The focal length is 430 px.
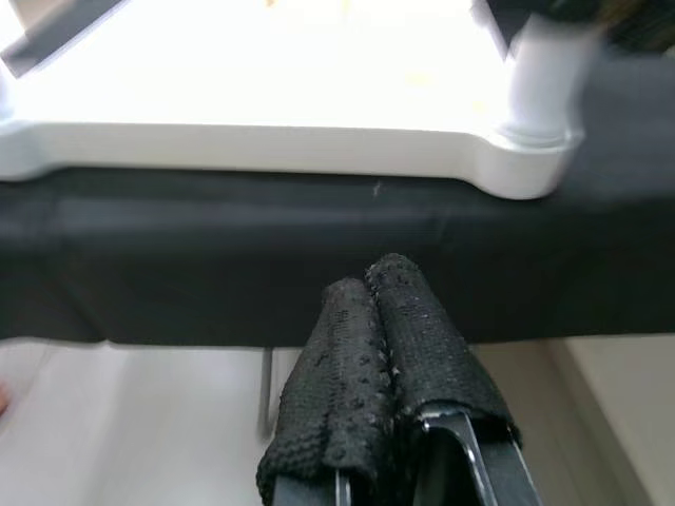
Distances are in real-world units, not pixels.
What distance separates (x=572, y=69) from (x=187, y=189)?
226 mm

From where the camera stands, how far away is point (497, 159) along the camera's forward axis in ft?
0.814

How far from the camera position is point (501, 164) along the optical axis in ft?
0.814

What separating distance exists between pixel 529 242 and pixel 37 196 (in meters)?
0.310

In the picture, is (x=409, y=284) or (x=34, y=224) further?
(x=34, y=224)

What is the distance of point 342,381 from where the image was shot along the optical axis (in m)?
0.062

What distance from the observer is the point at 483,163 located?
25.6 centimetres

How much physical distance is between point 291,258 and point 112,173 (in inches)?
5.37

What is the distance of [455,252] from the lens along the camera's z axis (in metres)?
0.264

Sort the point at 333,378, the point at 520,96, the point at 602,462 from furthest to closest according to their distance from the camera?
the point at 602,462, the point at 520,96, the point at 333,378

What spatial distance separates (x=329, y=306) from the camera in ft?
0.265

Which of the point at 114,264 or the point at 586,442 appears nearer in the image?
the point at 114,264

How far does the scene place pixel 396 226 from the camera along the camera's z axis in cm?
25.5

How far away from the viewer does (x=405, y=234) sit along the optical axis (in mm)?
257

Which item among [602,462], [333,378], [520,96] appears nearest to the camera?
[333,378]

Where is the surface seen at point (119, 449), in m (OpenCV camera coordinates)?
(-0.427, 0.385, 0.831)

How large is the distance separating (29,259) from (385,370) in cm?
28.6

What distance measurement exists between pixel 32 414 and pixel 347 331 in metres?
1.057

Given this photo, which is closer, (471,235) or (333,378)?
(333,378)

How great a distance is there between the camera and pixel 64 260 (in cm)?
26.5

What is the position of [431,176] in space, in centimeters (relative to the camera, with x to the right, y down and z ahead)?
(5.9, -4.8, 27.7)

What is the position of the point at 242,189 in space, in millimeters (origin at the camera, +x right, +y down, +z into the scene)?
(-61, -39, 269)

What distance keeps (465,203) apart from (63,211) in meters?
0.245
